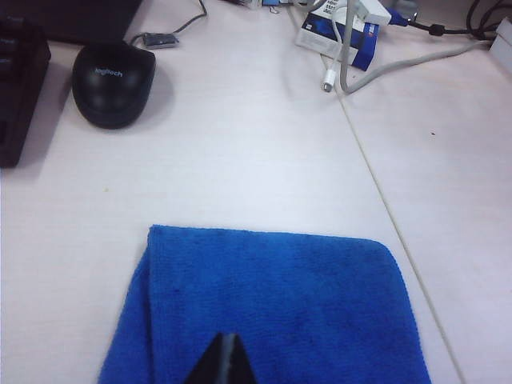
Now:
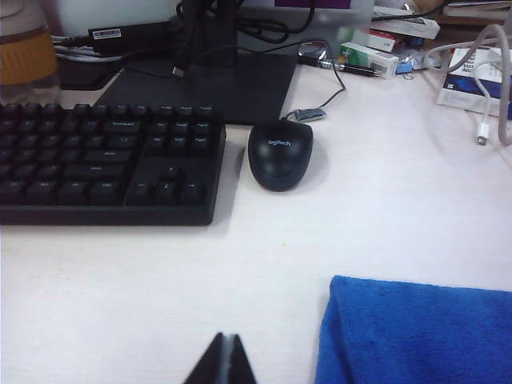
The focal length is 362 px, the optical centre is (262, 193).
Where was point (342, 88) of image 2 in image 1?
[203, 13]
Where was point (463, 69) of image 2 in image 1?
[325, 9]
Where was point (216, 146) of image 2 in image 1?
[27, 69]
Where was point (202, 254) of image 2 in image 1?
[1, 202]
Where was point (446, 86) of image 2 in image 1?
[304, 26]
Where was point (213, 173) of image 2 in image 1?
[19, 104]
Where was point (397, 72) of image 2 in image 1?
[263, 3]
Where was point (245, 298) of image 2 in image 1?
[50, 252]
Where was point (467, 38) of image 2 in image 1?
out of view
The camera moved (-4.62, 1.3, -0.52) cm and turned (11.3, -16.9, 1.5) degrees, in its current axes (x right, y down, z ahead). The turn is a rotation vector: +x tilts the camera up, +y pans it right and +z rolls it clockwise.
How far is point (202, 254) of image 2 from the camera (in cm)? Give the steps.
Match in image 1: (1, 202)
Lens distortion: small
Without the rotation = (1, 202) rotated by (-11.3, 16.9, -1.5) degrees = (135, 273)
Shift in x = 135 - 202 = -67 px
Pixels from centre = 135 - 262 = -127 px
Depth = (focal length * move right - pixels from centre * move ahead) / shift = (362 * (-4.62) - (-127) * (-0.52)) / (-67) = (-1672.44 - 66.04) / (-67) = -1738.48 / (-67) = 25.9 cm
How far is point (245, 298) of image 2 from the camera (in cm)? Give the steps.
Match in image 1: (50, 252)
Lens distortion: small
Without the rotation = (50, 252) rotated by (-11.3, 16.9, -1.5) degrees = (171, 321)
Shift in x = 171 - 245 = -74 px
Pixels from centre = 171 - 262 = -91 px
Depth = (focal length * move right - pixels from centre * move ahead) / shift = (362 * (-4.62) - (-91) * (-0.52)) / (-74) = (-1672.44 - 47.32) / (-74) = -1719.76 / (-74) = 23.2 cm
